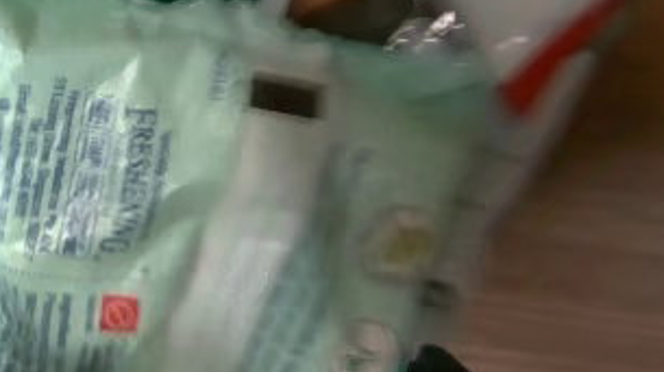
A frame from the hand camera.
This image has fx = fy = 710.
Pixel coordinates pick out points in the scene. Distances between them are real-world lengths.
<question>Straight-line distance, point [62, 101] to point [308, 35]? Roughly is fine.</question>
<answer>3 cm</answer>
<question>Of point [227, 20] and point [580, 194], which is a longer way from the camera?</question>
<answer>point [580, 194]</answer>
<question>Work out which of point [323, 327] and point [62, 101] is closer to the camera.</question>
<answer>point [62, 101]</answer>
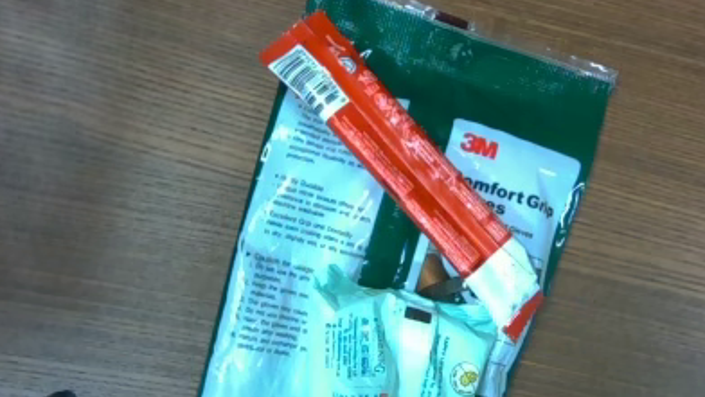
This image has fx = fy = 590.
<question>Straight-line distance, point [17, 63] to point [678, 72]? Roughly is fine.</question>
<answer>29 cm</answer>
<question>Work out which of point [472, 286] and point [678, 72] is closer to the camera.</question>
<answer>point [472, 286]</answer>
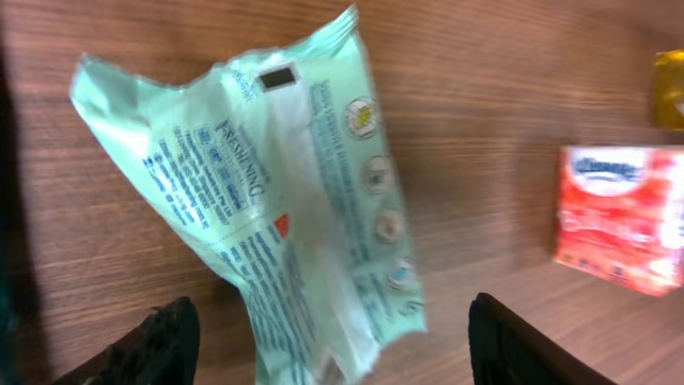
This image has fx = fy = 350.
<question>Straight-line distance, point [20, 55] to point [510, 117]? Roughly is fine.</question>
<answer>19 cm</answer>
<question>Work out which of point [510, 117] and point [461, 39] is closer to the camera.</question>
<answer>point [461, 39]</answer>
